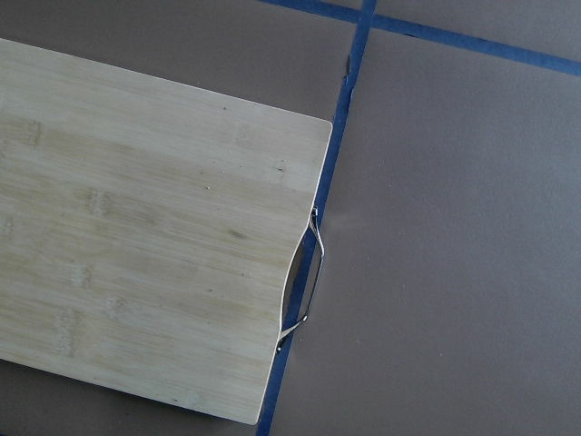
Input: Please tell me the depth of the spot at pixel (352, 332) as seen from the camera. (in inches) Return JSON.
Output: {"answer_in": 13.2}
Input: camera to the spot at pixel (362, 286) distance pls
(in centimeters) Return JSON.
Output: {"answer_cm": 33.4}
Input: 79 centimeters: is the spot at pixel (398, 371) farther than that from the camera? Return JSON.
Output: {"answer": false}
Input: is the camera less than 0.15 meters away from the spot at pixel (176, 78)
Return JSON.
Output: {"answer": false}
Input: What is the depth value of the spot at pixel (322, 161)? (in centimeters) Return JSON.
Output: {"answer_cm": 31.9}
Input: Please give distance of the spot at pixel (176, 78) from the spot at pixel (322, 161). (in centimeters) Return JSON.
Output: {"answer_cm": 13.2}
